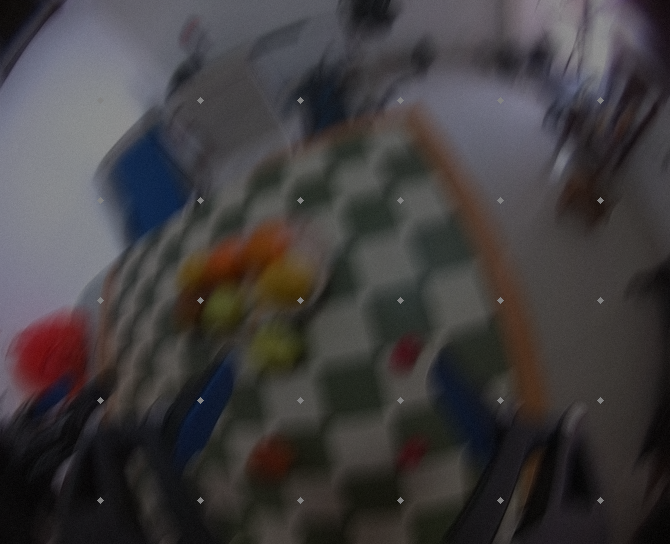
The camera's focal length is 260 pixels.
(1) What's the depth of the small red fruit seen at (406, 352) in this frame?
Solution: 10.7 in
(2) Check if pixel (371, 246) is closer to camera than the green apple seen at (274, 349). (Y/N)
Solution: N
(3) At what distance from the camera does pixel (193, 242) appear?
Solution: 17.7 in
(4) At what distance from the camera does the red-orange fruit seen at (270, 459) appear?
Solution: 9.8 in
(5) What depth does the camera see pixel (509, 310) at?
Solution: 10.5 in
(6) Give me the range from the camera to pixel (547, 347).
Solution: 30.7 in
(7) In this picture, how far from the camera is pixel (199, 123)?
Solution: 31.9 in
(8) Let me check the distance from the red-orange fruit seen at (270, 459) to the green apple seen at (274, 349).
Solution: 5.4 in
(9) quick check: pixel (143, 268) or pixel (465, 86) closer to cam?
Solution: pixel (143, 268)
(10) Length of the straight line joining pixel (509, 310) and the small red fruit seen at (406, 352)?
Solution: 5.7 in
